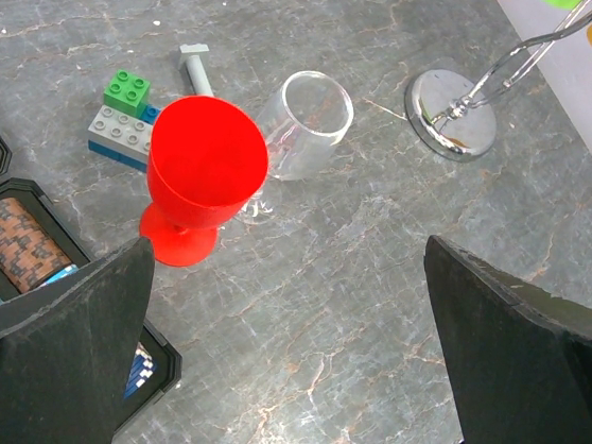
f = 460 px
Please report the distance between the fingertips and the bolt at (192, 51). No need to be exact.
=> 409 mm
Tell me the gap between the fingertips and the red plastic goblet at (207, 163). No need to be exact.
=> 237 mm
